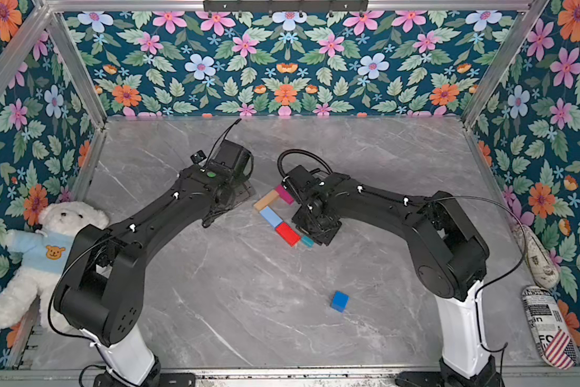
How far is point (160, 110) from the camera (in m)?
1.245
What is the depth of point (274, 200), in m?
1.030
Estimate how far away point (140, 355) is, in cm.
61.6
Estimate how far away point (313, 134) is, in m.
1.192
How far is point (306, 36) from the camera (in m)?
1.046
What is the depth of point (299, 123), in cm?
122.0
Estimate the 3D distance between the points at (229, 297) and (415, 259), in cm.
47.5
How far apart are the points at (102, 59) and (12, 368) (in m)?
0.779
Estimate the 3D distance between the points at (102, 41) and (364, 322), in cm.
96.3
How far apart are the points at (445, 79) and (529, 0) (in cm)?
28.7
